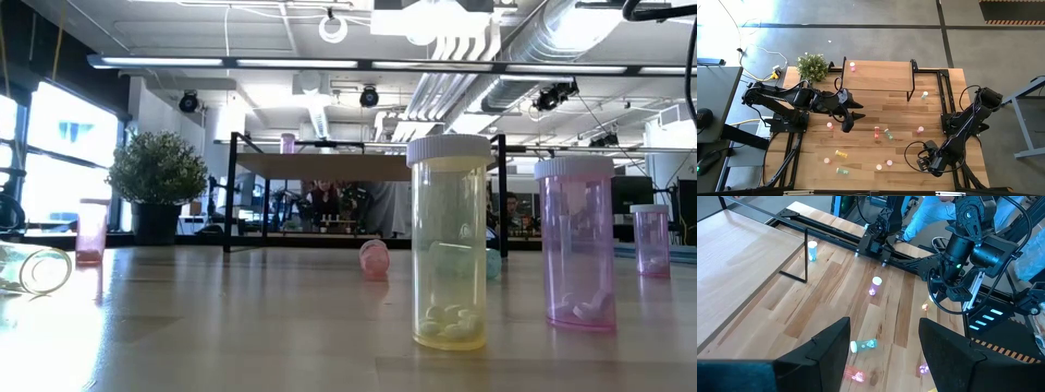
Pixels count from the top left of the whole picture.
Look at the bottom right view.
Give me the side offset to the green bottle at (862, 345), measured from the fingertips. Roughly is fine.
Left by 3 centimetres.
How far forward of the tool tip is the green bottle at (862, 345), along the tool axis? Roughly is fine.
27 centimetres.
